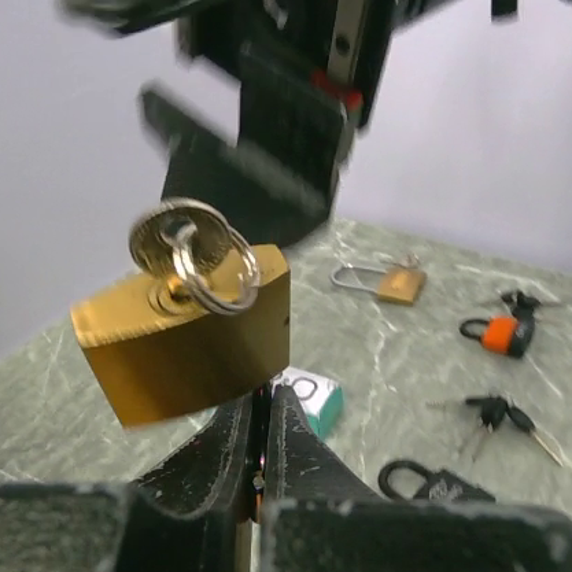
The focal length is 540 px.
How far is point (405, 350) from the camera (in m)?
0.57
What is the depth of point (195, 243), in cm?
9.4
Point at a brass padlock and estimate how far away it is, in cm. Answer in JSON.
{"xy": [165, 357], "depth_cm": 8.7}
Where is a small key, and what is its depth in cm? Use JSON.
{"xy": [150, 240], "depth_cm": 9.2}
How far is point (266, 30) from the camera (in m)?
0.19
